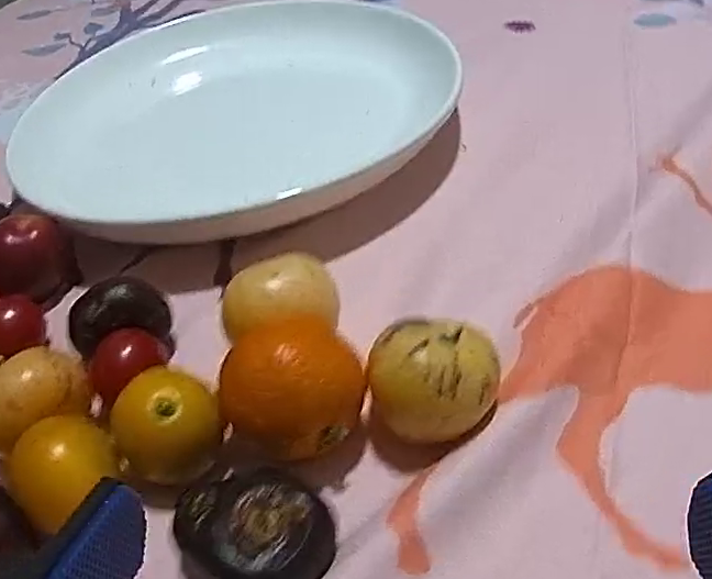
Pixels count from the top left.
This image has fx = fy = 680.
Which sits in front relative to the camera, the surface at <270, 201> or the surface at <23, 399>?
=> surface at <23, 399>
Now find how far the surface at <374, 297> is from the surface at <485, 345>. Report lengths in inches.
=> 2.8
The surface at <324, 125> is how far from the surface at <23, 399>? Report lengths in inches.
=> 8.9
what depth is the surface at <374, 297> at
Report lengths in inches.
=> 10.6
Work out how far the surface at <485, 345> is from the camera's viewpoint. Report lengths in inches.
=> 8.1
